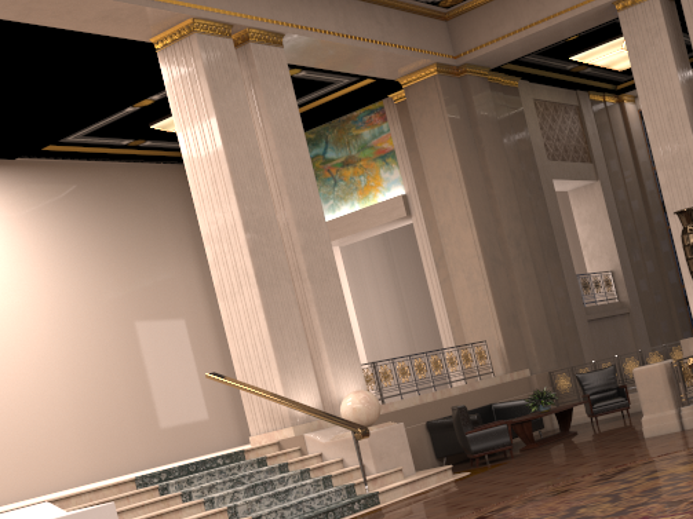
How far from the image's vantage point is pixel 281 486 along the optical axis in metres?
13.7

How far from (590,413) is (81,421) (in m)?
8.17

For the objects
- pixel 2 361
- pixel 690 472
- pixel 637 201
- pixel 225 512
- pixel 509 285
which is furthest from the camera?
pixel 637 201

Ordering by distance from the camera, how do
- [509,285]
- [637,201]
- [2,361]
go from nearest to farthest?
1. [2,361]
2. [509,285]
3. [637,201]

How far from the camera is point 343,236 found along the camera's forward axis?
22.4 meters

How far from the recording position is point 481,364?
20.1 metres

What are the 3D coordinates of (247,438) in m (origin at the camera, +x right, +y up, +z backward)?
(-1.86, -3.37, -22.79)

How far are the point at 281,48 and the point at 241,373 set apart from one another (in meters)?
4.62

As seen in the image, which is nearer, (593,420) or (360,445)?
(360,445)

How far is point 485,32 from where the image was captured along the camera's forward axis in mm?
20455

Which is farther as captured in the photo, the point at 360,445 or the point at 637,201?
the point at 637,201

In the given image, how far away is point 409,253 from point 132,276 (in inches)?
350

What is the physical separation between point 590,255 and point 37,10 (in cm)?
1368

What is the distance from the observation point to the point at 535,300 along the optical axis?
818 inches

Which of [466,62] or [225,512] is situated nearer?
[225,512]

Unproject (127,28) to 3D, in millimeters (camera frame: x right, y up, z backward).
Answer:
(-2670, 2814, -15586)

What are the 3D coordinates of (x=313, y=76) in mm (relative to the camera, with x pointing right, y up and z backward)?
(-510, 2926, -20110)

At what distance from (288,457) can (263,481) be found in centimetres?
139

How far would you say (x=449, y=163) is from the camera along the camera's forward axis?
20.3 m

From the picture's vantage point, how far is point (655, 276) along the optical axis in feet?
84.0

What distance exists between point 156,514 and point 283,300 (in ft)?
13.9

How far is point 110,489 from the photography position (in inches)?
512

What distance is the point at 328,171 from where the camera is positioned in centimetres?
2277
